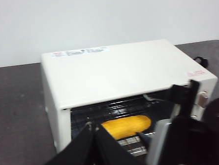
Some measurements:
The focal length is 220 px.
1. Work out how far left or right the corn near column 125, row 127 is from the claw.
right by 68 mm
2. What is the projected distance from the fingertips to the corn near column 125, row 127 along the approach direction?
318 mm
